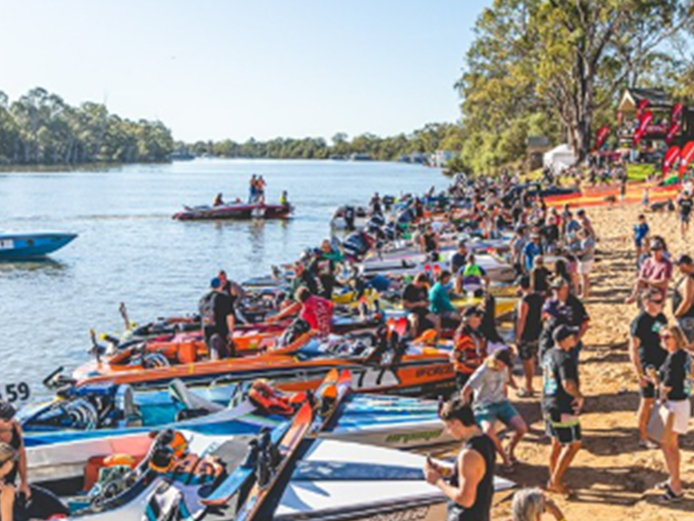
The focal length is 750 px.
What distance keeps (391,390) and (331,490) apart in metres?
4.31

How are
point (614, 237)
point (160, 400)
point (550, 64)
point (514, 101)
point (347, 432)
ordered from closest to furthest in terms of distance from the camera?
point (347, 432), point (160, 400), point (614, 237), point (550, 64), point (514, 101)

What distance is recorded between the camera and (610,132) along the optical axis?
6507 cm

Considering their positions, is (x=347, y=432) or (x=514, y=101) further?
(x=514, y=101)

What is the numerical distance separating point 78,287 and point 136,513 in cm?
2216

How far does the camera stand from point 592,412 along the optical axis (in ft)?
34.9

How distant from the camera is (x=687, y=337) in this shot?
10240 millimetres

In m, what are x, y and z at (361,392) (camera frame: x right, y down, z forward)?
(0.22, 1.91, 11.01)

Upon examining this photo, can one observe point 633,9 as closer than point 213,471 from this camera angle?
No

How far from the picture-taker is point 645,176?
46176mm

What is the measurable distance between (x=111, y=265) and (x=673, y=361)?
2893 centimetres

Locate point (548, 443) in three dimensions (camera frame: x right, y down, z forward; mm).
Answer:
(2652, 2393, 9841)

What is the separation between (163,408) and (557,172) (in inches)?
1939

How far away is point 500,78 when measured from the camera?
72.4m

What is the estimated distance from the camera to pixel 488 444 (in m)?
5.51

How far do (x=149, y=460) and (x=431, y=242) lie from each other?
659 inches

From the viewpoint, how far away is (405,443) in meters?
9.34

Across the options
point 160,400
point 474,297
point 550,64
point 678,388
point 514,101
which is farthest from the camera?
point 514,101

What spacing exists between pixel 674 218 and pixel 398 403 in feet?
81.1

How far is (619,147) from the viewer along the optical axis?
61.9 metres

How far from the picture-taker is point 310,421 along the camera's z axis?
7.67 metres

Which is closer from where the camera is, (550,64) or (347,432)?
(347,432)

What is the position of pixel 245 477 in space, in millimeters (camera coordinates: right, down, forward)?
(-951, 2056, 7289)
